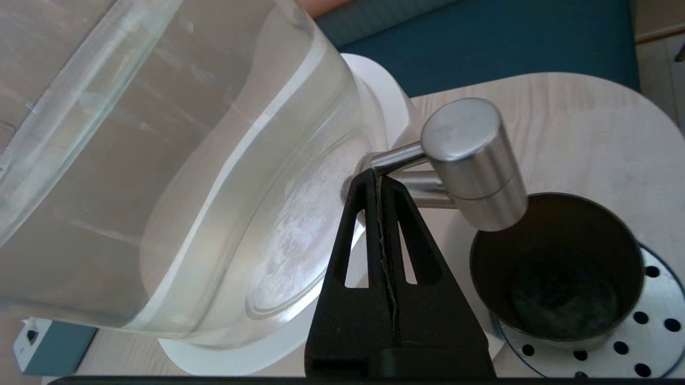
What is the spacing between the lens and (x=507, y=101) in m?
0.410

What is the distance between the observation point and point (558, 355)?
238mm

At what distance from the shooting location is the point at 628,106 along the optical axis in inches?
12.96

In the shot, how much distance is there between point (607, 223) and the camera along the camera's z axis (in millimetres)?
177

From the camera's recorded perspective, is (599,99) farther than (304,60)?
Yes

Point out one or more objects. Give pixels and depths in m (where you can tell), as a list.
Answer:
- dispenser tap (473, 160): 0.098 m
- cup (556, 267)

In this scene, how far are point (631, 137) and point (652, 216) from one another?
8.0cm

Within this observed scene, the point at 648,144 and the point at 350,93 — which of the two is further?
the point at 648,144

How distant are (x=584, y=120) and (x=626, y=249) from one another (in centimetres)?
22.5

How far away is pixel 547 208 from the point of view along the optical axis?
201 mm

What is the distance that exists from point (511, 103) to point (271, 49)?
35.9 cm

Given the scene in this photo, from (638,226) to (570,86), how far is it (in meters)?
0.169

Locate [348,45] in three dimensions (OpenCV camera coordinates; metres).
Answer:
(0.019, -0.533, 1.203)

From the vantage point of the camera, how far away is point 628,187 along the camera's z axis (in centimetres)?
30.1

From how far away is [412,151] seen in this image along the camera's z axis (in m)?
0.115

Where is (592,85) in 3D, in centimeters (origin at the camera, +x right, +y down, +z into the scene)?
(26.0, -11.9, 35.8)

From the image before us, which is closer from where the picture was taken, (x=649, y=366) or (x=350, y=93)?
(x=350, y=93)

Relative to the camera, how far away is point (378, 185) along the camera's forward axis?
117mm
